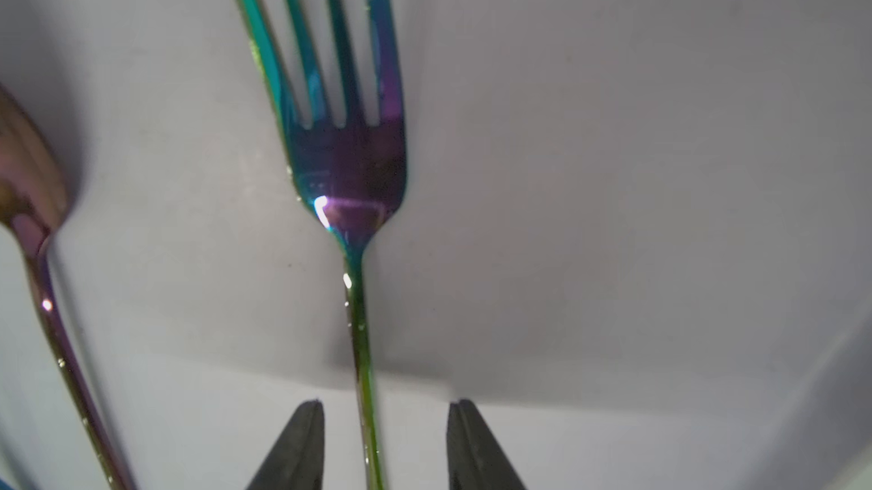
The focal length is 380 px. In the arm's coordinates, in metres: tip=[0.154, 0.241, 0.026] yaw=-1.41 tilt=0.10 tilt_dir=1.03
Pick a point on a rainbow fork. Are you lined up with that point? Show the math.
Rainbow fork: pixel (345, 160)
Where the gripper would land: (395, 393)
Error right in the image ~ -0.010 m
Error up in the image ~ 0.062 m
Image right, in the arm's axes = (cos(yaw), sin(yaw)) = (cos(-1.41), sin(-1.41)) = (0.160, -0.987)
Image up, in the arm's axes = (-sin(yaw), cos(yaw)) = (0.987, 0.160)
Move = error right * image right + error up * image up = -0.010 * (0.160, -0.987) + 0.062 * (0.987, 0.160) = (0.060, 0.020) m
Target = tip + move = (0.154, 0.241) + (0.060, 0.020) = (0.214, 0.261) m
Distance to move = sqrt(0.060**2 + 0.020**2) = 0.063 m
Lined up (within 0.02 m)? 0.063 >= 0.02, so no
